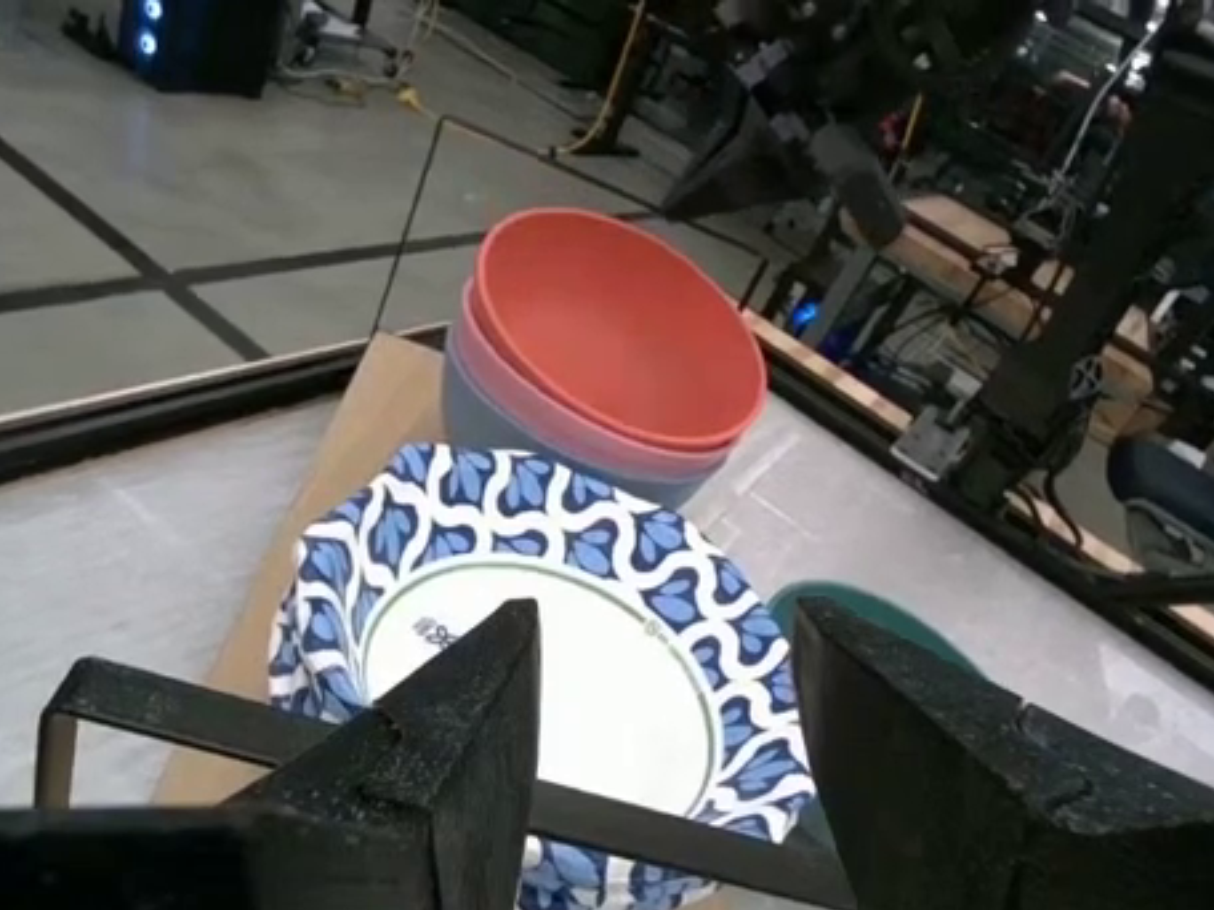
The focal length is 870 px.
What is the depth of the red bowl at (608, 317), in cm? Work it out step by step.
Actual size ~ 15.4 cm
Edges: (486, 243), (757, 412)
Size in pixels = sqrt((757 - 486)**2 + (412 - 243)**2) = 319 px
Distance from the camera = focal length * actual size / size in pixels = 870 * 15.4 / 319 = 42.0 cm
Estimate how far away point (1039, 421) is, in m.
0.650
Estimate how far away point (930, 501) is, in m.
0.697
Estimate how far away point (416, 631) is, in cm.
31.6
